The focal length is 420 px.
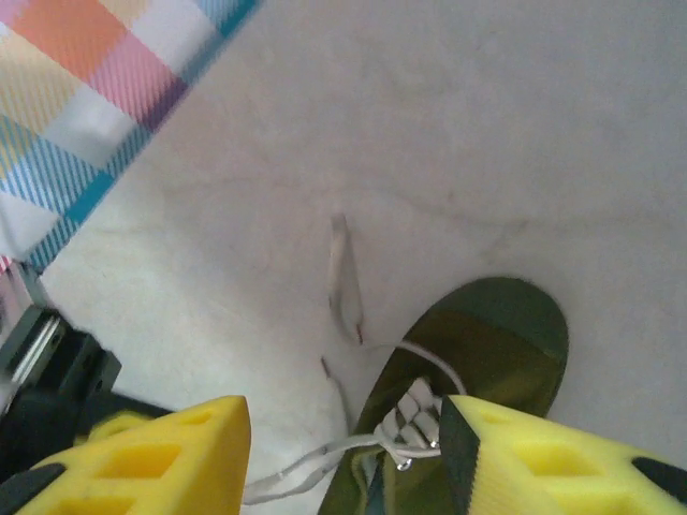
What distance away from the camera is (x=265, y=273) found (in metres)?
0.41

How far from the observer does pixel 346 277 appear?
14.56 inches

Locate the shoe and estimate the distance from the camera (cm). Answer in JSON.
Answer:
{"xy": [500, 333], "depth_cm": 26.8}

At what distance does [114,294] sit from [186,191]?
0.14 meters

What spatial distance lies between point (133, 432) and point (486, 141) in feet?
1.16

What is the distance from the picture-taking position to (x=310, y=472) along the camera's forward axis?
32.7 centimetres

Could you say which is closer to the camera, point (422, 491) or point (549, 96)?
point (422, 491)

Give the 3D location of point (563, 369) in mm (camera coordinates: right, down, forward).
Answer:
(136, 67, 254)

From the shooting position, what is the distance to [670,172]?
29.3 cm

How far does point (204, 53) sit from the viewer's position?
605 mm

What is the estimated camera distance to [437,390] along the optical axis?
265 millimetres

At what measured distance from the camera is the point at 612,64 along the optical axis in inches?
13.18

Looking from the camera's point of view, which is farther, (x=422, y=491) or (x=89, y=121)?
(x=89, y=121)

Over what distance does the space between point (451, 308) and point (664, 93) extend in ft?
0.75

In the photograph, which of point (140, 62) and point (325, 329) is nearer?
point (325, 329)

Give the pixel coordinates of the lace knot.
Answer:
[413,428]

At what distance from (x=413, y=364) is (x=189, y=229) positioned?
0.30 meters

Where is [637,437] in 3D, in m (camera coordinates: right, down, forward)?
(0.181, 0.108, 0.253)

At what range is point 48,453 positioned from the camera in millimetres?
145
